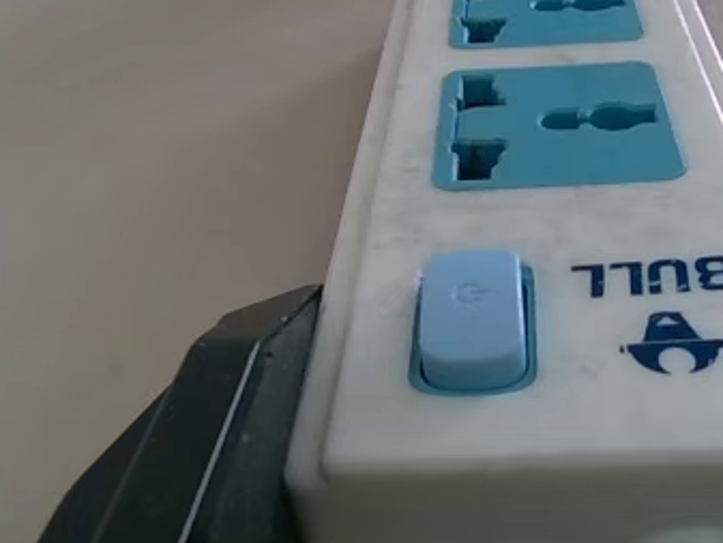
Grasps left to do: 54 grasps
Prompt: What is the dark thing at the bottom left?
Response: Probably a gripper finger

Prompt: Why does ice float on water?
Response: Ice floats because it is less dense than liquid water.

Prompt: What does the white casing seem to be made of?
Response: It seems to be made of hard plastic.

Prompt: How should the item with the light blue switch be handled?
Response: Grip it by the sides of its casing and avoid pressing the switch or poking anything into the openings.

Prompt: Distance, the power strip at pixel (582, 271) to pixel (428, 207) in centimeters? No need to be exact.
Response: ~2 cm

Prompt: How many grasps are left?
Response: There are 54 grasps left to do.

